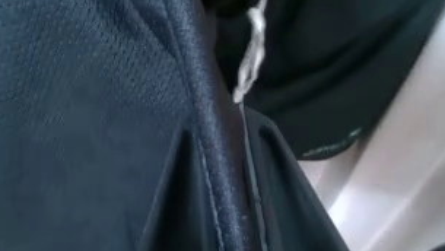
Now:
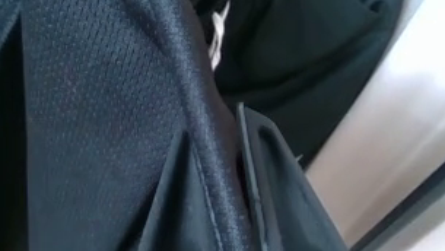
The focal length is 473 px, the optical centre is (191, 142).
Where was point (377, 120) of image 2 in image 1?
[442, 78]
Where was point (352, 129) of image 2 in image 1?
[414, 91]
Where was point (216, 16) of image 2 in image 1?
[253, 11]
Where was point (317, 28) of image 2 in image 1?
out of view
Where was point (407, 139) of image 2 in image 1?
out of view
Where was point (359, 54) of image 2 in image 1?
[417, 13]
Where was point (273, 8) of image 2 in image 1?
out of view
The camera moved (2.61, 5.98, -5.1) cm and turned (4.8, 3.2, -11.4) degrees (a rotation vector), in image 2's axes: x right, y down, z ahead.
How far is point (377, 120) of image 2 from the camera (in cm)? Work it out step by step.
Match in image 1: (442, 78)
Lens distortion: small
Without the rotation = (442, 78) rotated by (-4.8, -3.2, 11.4) degrees = (412, 166)
Parallax in y = 166 - 120 = 46 px
Pixels from centre = 166 - 142 = 24 px
Depth = (focal length × move down - pixels from centre × move ahead) / parallax = (473 × 5.98 - 24 × (-5.1)) / 46 = (2828.54 - (-122.4)) / 46 = 2950.94 / 46 = 64.2 cm
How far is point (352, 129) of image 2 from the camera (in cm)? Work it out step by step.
Match in image 1: (414, 91)
Lens distortion: small
Without the rotation = (414, 91) rotated by (-4.8, -3.2, 11.4) degrees = (384, 173)
Parallax in y = 173 - 129 = 44 px
Pixels from centre = 173 - 142 = 31 px
Depth = (focal length × move down - pixels from centre × move ahead) / parallax = (473 × 5.98 - 31 × (-5.1)) / 44 = (2828.54 - (-158.1)) / 44 = 2986.64 / 44 = 67.9 cm
